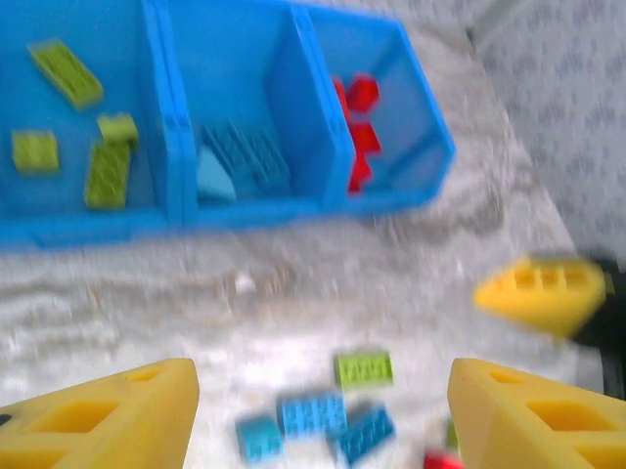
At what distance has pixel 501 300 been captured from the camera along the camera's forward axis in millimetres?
213

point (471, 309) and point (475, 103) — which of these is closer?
point (471, 309)

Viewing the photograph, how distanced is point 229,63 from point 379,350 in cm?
38.2

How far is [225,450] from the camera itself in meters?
0.334

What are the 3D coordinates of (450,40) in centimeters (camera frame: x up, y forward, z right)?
(38.2, 74.7, 26.0)

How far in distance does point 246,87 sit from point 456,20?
54.5 cm

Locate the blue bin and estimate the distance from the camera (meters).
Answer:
(245, 217), 0.365 meters

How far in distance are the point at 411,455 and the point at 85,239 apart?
1.249ft

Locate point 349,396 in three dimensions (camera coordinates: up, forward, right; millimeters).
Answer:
(-168, 398, 33)

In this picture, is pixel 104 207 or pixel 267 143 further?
pixel 267 143

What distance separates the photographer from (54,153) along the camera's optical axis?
1.138 feet

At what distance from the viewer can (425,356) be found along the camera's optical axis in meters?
0.454

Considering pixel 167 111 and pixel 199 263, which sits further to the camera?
pixel 199 263

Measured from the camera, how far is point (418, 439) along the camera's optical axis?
41.1 centimetres

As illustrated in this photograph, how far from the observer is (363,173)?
490 mm

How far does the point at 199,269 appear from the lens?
38.5 cm

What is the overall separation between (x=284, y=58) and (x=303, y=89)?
6.1 cm

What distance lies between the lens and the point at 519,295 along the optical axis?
0.205 m
